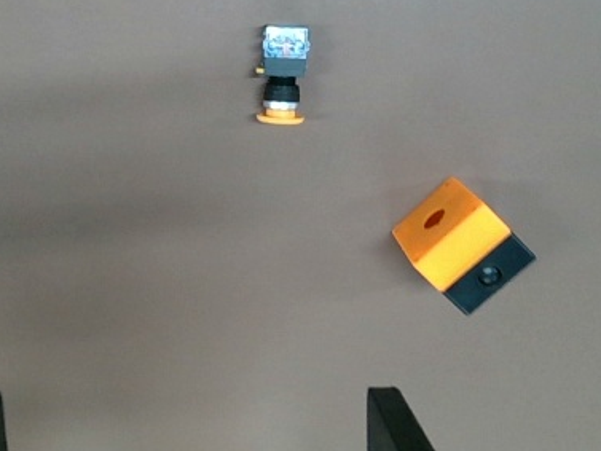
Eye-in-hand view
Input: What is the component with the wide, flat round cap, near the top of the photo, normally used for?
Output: It is normally pressed by hand to switch an electrical circuit on or off.
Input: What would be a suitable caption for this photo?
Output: A push-button switch and a yellow-orange and black box lie apart on a plain grey surface.
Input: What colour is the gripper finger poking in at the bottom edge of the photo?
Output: The gripper finger is black.
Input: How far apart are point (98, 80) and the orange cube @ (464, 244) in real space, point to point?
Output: 31.9cm
